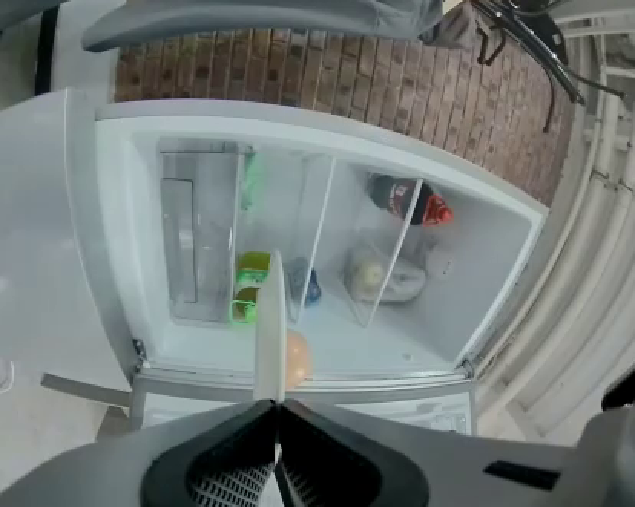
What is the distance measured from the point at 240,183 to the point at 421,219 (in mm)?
388

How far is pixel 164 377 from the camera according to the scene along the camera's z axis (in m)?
0.325

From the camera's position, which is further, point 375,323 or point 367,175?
point 367,175

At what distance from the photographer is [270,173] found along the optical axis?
0.671 metres

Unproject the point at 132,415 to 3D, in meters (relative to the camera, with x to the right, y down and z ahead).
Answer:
(-0.303, 0.269, 0.254)

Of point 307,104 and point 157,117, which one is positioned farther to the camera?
point 307,104

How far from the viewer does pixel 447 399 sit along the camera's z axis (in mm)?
451

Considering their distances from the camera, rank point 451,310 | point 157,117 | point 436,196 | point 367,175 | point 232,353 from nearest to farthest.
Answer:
point 157,117 → point 232,353 → point 436,196 → point 451,310 → point 367,175

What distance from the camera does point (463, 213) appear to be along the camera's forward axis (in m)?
0.597

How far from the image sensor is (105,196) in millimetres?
237

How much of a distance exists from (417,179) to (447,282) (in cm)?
30.9

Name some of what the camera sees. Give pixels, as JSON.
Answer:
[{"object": "plate", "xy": [270, 331]}, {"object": "egg", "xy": [296, 354]}]

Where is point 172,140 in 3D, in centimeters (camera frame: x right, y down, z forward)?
(-23.0, -19.6, 32.5)

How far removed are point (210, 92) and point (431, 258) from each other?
0.877 m

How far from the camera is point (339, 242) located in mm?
808

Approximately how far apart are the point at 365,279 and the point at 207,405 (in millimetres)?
527

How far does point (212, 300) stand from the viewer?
0.458 meters

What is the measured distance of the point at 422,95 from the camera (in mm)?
792
